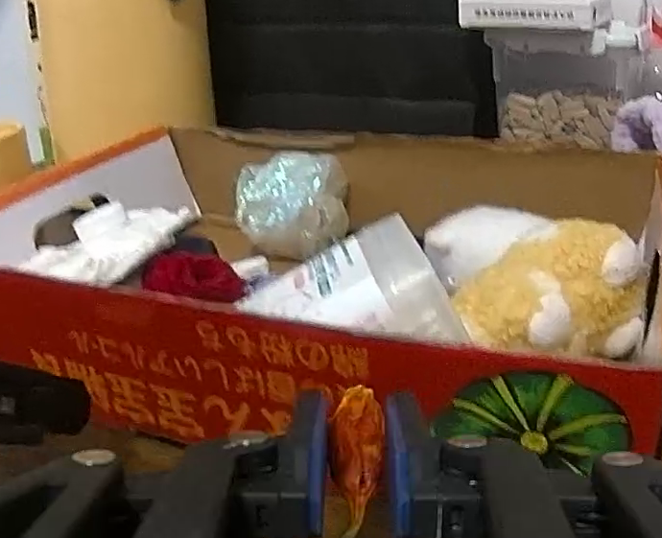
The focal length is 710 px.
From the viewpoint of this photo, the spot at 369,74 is 58.6 centimetres away.
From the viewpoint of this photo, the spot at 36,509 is 7.9 centimetres away.
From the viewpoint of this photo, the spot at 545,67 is 50.9 centimetres away.
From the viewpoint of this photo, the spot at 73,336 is 26.4 centimetres away.
